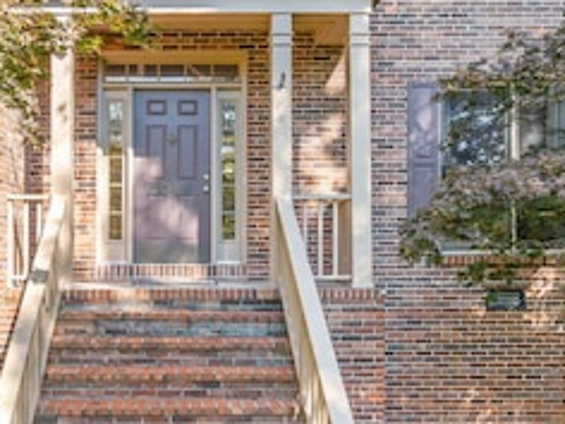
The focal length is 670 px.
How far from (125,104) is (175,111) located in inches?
22.7

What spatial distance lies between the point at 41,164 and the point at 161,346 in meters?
2.70

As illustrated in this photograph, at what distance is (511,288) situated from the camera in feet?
24.7

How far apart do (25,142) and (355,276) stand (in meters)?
3.43

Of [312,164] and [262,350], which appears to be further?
[312,164]

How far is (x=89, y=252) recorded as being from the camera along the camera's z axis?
7.05 m

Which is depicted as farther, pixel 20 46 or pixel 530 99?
pixel 530 99

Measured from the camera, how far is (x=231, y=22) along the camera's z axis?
6838 millimetres

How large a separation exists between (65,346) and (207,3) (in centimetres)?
335

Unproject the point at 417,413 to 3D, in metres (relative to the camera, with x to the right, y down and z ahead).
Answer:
(1.37, 2.14, 7.19)

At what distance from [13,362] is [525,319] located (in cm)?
550

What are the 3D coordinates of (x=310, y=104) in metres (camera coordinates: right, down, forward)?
(0.23, -1.15, 7.61)

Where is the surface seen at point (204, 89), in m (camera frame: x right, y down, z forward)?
(-0.94, -1.36, 7.70)

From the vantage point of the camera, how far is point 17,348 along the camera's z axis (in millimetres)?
4173

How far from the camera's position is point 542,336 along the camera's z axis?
24.7ft

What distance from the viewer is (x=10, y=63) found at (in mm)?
4545

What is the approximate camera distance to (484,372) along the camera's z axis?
7378 millimetres

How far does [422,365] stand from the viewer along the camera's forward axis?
729 cm

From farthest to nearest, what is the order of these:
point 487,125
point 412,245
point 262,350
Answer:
1. point 487,125
2. point 412,245
3. point 262,350

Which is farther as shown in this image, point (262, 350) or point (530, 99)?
point (530, 99)

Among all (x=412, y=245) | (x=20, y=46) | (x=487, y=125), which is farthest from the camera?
(x=487, y=125)

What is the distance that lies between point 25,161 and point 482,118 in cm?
496

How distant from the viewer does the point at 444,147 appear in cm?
775
